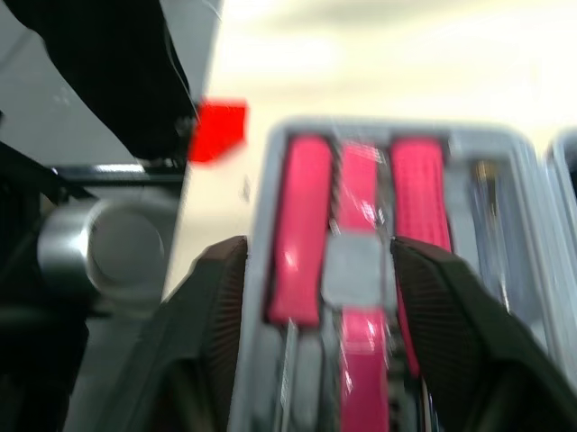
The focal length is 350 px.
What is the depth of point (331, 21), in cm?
23.9
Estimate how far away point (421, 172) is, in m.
0.156
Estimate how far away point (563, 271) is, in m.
0.132
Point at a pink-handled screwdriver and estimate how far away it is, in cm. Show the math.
Location: (305, 197)
Edges: (276, 281), (317, 285)
Span in pixels = √((317 - 276)² + (285 - 281)²) = 41 px
Real span ≈ 1.7 cm
Depth = focal length · real span / span in pixels = 350 · 1.7 / 41 = 14.5 cm
